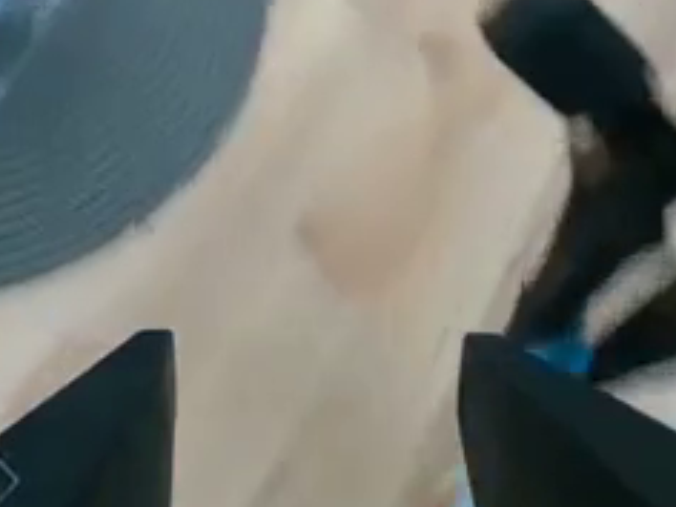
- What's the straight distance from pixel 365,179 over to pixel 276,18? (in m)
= 0.082
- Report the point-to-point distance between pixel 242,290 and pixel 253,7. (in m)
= 0.134
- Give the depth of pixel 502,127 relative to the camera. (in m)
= 0.464
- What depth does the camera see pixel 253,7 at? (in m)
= 0.402
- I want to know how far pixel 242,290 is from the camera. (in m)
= 0.347
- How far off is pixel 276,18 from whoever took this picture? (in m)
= 0.409
